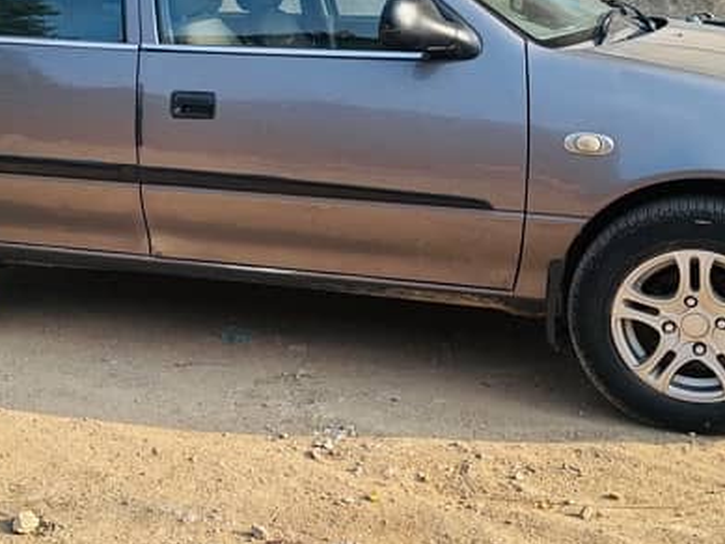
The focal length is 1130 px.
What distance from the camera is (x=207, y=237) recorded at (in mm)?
4195

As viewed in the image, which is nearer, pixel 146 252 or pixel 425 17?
pixel 425 17

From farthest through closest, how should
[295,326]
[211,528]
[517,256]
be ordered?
[295,326]
[517,256]
[211,528]

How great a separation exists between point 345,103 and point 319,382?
3.49 feet

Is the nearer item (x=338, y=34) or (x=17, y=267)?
(x=338, y=34)

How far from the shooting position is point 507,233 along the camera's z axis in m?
3.79

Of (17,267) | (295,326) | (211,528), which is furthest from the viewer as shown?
(17,267)

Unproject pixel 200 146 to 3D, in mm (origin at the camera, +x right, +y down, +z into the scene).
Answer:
(-590, -457, 4072)

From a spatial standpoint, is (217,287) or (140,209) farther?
(217,287)

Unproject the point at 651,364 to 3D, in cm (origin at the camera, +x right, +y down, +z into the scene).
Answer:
(93, 29, 372)

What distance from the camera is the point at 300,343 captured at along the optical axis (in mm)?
4611

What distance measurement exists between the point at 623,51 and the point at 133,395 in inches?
83.5

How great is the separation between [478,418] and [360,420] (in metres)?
0.40

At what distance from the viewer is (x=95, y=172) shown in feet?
14.0

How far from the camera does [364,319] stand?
4.87 m

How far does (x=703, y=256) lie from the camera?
360cm

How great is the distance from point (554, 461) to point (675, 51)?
145cm

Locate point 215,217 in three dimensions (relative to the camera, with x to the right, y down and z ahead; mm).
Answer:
(-542, -203, 4140)

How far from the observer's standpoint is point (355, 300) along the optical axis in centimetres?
514

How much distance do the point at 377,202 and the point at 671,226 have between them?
97 centimetres

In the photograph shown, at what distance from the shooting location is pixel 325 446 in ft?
12.2

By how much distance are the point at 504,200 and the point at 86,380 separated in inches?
68.3

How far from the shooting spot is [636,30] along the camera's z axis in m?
4.25
